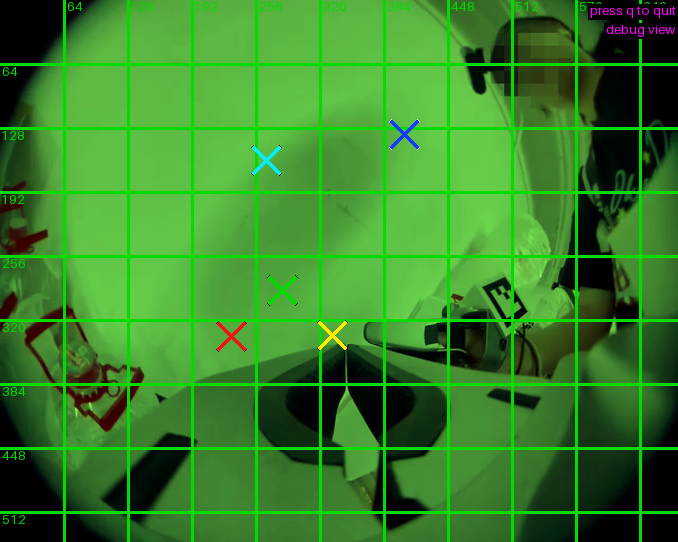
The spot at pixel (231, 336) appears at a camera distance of 33.4 cm.
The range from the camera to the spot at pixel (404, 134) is 33.5 cm.
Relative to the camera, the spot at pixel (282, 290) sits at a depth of 35.0 cm.
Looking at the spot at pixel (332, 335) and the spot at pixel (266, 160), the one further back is the spot at pixel (332, 335).
